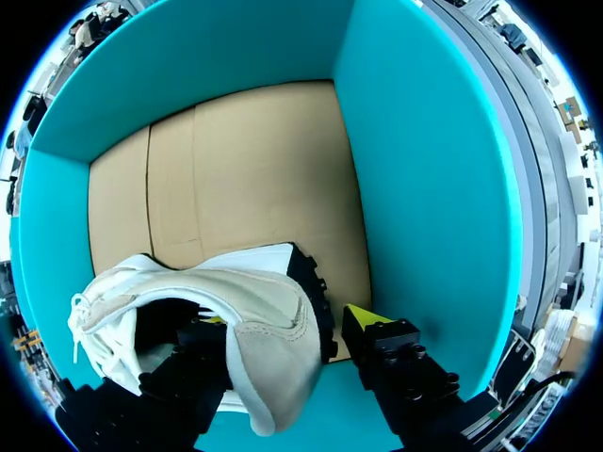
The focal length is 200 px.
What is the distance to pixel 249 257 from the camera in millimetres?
143

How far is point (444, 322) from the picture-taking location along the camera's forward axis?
67 millimetres

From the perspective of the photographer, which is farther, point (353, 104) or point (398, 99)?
point (353, 104)

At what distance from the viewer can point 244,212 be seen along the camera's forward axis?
0.16m

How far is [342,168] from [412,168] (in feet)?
0.28

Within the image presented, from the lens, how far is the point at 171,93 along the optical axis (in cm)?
12.8

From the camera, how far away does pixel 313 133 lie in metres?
0.16

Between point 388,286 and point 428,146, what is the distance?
0.332 ft

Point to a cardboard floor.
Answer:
(236, 169)

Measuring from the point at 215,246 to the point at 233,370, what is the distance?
12.8 cm

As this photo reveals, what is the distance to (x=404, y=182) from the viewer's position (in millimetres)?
94

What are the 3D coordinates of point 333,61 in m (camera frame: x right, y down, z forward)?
(0.031, -0.157, 0.133)

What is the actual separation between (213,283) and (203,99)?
18.9 centimetres

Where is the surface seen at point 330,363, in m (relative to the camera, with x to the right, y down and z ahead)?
(0.030, 0.131, 0.164)

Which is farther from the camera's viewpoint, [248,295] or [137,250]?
[137,250]

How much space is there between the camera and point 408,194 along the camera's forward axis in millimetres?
92

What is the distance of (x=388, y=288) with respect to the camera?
132mm

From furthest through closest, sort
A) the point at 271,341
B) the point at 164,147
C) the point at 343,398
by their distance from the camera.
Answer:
the point at 164,147, the point at 343,398, the point at 271,341
